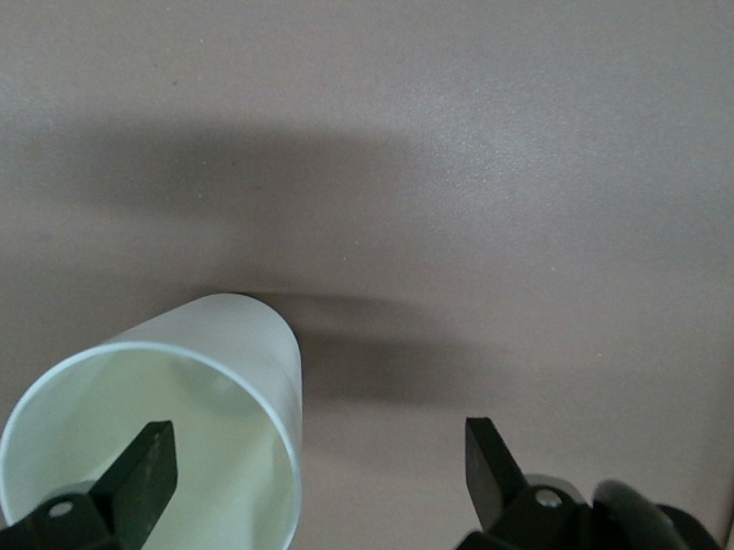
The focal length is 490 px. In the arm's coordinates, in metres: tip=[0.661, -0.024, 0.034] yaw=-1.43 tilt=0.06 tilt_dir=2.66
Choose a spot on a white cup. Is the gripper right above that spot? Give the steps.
White cup: at (231, 409)
Where the gripper would land: (319, 426)
Error right in the picture ≈ -0.039 m
Error up in the picture ≈ -0.013 m, ignoring height (the point only appears above the landing spot because of the viewpoint)
Picture right, in the arm's axes = (cos(yaw), sin(yaw)) = (cos(-1.43), sin(-1.43)) = (0.140, -0.990)
Picture up, in the arm's axes = (-sin(yaw), cos(yaw)) = (0.990, 0.140)
Move = error right · picture right + error up · picture up = -0.039 · (0.140, -0.990) + (-0.013) · (0.990, 0.140) = (-0.018, 0.037) m
Goal = tip + move = (0.661, -0.024) + (-0.018, 0.037) = (0.643, 0.013) m
Length of the move = √((-0.018)² + 0.037²) = 0.041 m
Lined up (within 0.02 m)? 0.041 ≥ 0.02, so no
